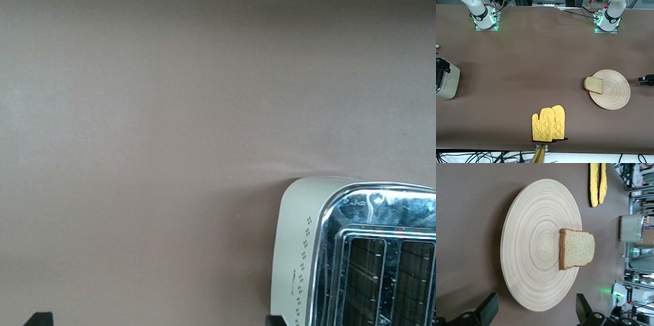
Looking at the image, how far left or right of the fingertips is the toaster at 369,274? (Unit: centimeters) right: 21.0 centimetres
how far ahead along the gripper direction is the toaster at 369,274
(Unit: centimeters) 21.2 centimetres
